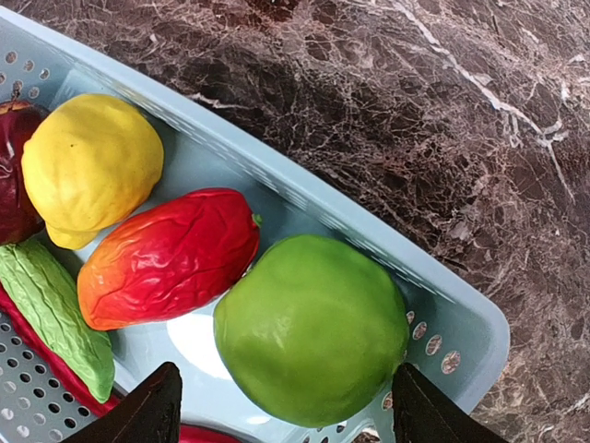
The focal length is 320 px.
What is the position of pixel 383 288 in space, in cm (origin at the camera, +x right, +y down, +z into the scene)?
(3.4, 2.3, 10.7)

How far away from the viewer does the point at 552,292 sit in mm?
154

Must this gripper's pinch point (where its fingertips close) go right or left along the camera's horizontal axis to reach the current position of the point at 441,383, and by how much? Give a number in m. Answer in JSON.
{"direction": "right", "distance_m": 0.052}

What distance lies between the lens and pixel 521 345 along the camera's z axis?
0.156 metres

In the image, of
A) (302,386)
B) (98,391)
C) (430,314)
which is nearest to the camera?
(302,386)

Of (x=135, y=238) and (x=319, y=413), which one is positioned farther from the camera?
(x=135, y=238)

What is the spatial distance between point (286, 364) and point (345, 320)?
24mm

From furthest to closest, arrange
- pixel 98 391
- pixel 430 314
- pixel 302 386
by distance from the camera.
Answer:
1. pixel 98 391
2. pixel 430 314
3. pixel 302 386

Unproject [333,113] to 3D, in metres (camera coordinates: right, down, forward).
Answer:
(0.025, -0.059, 0.164)

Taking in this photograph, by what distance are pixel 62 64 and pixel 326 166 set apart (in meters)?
0.191

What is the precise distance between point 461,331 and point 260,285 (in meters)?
0.072

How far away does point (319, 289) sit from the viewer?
101mm

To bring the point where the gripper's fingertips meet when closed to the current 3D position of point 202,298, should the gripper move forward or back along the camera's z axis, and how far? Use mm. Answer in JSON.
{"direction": "forward", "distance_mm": 38}

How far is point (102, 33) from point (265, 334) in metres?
0.229

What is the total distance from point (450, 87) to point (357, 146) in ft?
0.231

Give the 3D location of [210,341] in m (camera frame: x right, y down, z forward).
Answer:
(-0.043, 0.067, 0.168)

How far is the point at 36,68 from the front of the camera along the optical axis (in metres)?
0.143

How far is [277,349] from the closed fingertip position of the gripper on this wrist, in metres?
0.012

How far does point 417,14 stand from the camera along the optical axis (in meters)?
0.157

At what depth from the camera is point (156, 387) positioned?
0.075 m

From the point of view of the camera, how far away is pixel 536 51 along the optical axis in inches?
5.89

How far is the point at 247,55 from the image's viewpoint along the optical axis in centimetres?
16.7

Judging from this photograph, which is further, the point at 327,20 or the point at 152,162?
the point at 327,20

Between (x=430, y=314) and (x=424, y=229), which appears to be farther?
(x=424, y=229)

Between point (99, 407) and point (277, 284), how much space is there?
0.547 ft

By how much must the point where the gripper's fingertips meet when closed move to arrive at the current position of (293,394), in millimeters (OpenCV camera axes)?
(2, 6, 2)

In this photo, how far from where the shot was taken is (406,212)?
0.162 meters
